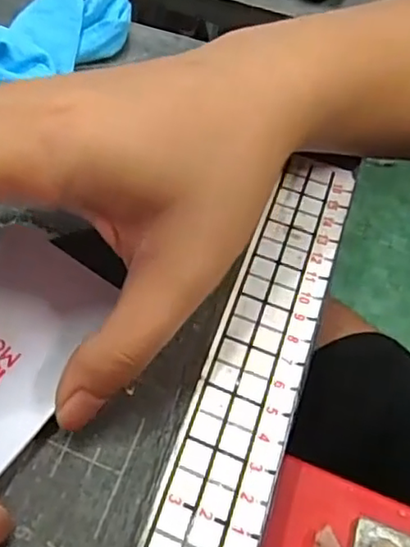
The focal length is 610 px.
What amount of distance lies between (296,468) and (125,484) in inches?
2.66

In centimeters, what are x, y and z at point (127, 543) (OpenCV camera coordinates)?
(-2.4, 7.8, 18.4)

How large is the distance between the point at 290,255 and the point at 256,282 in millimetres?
21

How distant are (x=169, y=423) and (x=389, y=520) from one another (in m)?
0.082

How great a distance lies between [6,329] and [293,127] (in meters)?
0.121

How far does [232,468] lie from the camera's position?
20.2cm

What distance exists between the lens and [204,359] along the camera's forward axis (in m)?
0.220

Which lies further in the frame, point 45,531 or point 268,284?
point 268,284

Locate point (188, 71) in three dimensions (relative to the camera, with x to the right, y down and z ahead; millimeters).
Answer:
(-6, -66, 196)

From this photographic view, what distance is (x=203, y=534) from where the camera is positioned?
0.190 metres

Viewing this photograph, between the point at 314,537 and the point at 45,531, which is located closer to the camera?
the point at 45,531

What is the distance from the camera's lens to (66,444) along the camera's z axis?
0.643ft

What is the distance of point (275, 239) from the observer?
10.14 inches

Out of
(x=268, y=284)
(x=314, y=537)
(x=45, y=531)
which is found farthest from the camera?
(x=268, y=284)

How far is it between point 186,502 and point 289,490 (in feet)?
0.150

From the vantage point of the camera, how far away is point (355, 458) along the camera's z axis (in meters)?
0.484

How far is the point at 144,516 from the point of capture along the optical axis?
189mm

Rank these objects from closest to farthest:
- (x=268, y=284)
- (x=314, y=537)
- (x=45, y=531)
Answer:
(x=45, y=531)
(x=314, y=537)
(x=268, y=284)

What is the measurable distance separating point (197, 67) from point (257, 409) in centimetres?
11.5

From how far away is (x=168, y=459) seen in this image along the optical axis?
0.199 meters

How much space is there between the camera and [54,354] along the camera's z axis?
0.203 metres

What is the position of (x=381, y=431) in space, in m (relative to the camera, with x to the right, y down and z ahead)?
(0.133, 0.120, 0.515)
